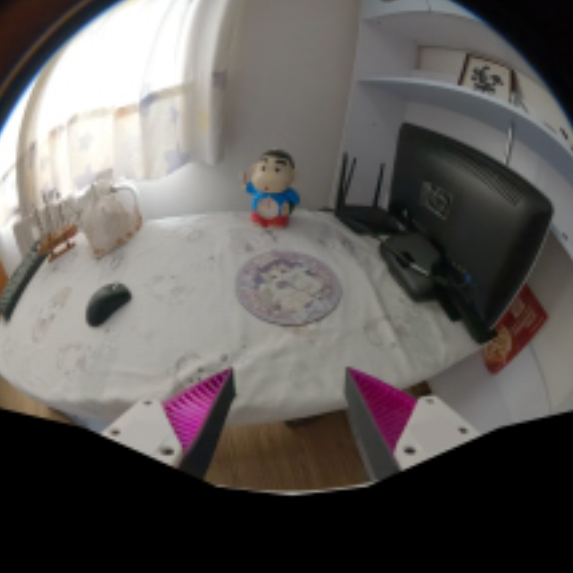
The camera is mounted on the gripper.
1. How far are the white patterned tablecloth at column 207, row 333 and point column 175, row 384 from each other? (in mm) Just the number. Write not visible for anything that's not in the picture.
111
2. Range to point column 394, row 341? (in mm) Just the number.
421
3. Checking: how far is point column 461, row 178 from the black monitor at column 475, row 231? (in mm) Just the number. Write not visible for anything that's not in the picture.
116
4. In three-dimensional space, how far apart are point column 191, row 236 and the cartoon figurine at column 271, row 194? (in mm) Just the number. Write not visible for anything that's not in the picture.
247
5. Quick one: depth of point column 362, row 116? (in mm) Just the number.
702
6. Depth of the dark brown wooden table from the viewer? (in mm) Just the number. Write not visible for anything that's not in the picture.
not visible
